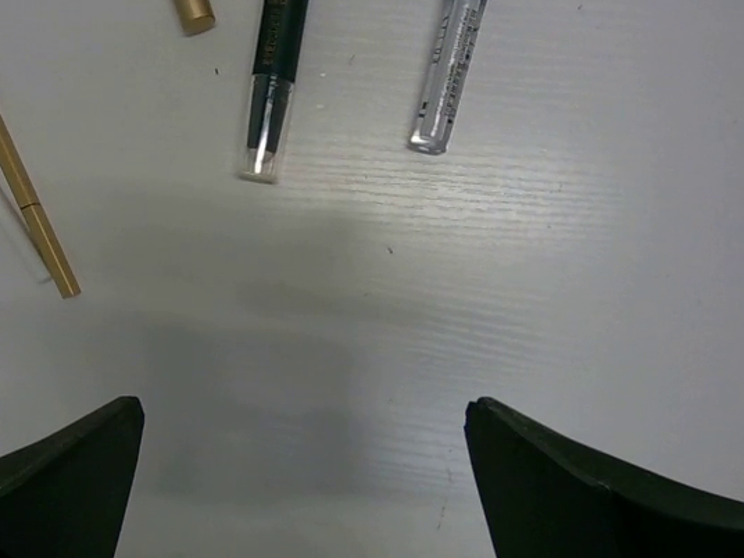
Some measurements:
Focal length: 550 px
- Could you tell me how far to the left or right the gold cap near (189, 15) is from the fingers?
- Left: 41 mm.
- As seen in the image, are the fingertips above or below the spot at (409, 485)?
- Above.
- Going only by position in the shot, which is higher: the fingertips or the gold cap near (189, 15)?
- The gold cap near (189, 15).
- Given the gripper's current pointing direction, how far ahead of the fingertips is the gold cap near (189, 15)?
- 134 mm.
